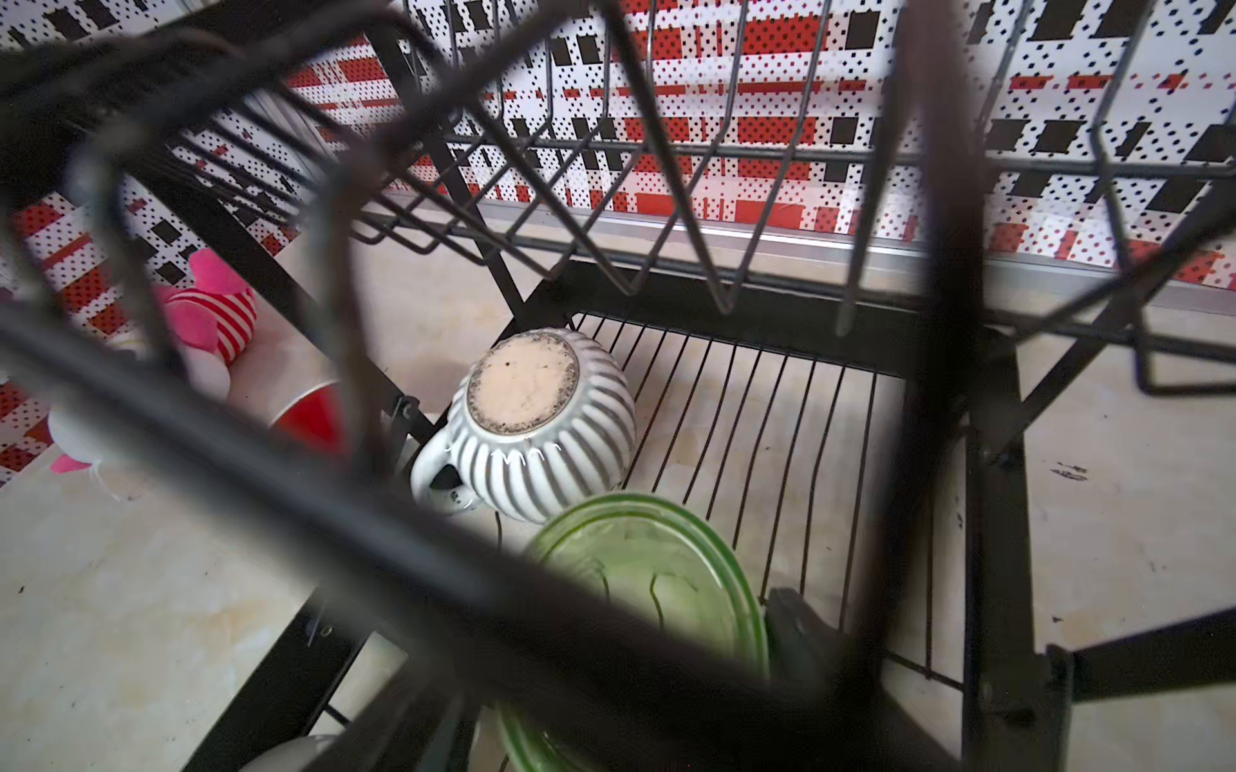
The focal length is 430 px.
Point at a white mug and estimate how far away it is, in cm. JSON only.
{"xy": [534, 441], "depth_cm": 20.6}
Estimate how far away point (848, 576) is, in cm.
21.9
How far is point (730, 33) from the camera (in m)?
0.343
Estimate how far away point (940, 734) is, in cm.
18.0
